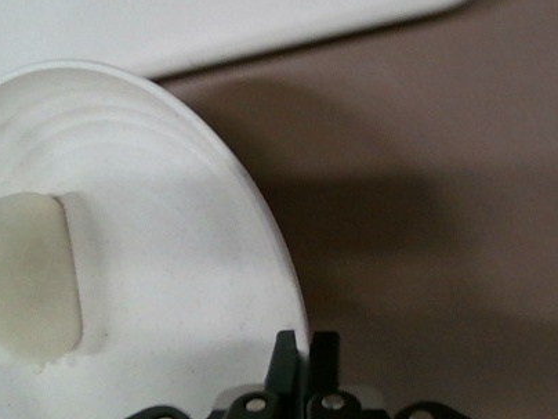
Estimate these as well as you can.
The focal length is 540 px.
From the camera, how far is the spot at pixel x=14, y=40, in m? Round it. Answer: 0.27
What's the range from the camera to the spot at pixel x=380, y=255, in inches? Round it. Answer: 8
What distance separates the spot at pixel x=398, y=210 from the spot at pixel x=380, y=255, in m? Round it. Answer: 0.02
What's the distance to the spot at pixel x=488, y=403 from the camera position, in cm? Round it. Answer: 18
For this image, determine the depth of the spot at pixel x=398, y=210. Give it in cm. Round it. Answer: 19
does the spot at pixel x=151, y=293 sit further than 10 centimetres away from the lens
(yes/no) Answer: yes
